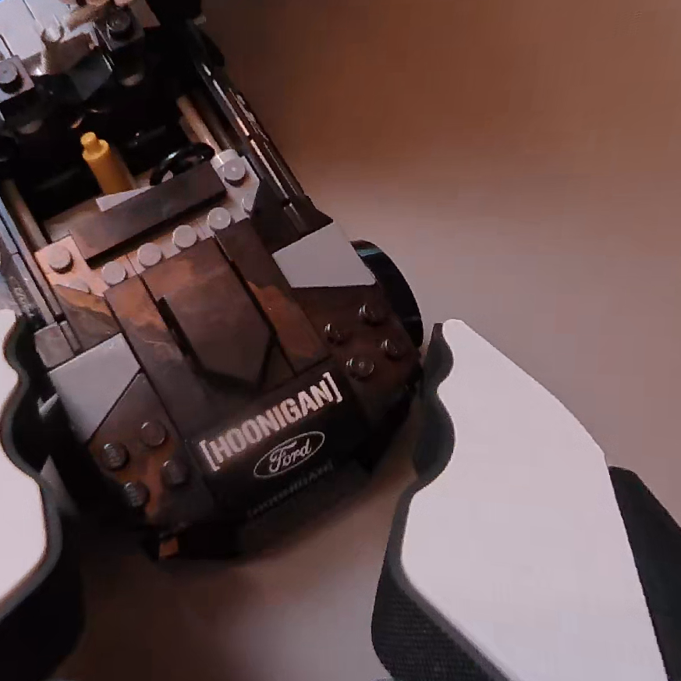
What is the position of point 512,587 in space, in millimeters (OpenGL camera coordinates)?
(18, -28, -74)

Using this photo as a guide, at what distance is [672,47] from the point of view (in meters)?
0.20

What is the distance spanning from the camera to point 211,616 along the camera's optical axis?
0.13 metres

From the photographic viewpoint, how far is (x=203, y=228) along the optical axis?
0.13 metres

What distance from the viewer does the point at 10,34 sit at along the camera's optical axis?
12.6 centimetres

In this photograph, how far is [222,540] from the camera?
122mm

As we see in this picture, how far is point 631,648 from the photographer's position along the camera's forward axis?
0.228 ft

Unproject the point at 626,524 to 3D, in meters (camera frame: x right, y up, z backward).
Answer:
(0.034, -0.023, -0.085)

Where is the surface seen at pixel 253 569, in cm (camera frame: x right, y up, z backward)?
(-2.1, -5.1, -13.6)

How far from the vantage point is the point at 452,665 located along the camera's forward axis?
67 mm

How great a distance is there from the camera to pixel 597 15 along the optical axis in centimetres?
19.3

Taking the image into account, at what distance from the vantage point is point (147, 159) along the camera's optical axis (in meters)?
0.14
